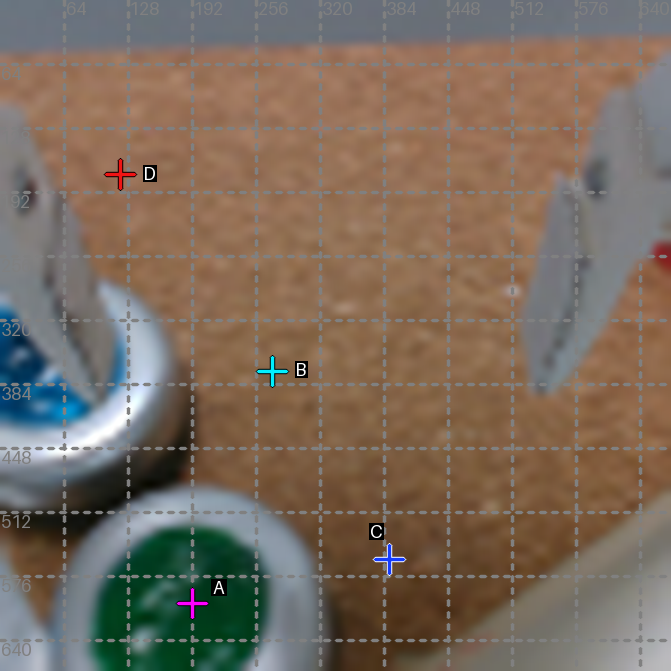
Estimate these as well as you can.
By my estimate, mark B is 304 millimeters from the camera.
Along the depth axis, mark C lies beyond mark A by 46 millimeters.
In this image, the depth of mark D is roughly 353 millimeters.
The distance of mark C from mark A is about 68 millimeters.
